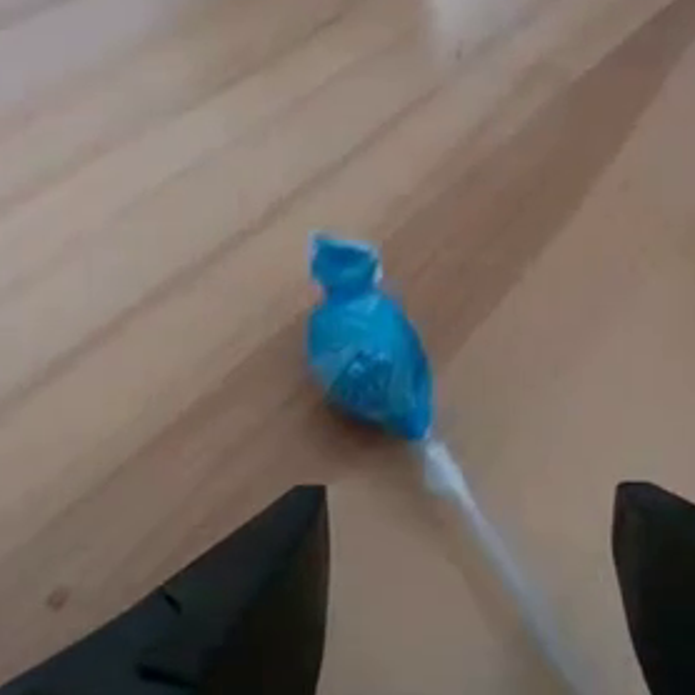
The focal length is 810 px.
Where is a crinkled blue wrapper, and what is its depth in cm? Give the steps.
Location: (363, 346)
Opposite edges: (370, 246), (370, 421)
Apparent size = 421 − 246 = 175 px
Physical size ≈ 3.0 cm
Depth = focal length × physical size / apparent size = 810 × 3.0 / 175 = 13.9 cm
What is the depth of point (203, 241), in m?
0.16
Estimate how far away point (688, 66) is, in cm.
21.9
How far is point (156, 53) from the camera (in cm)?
19.9
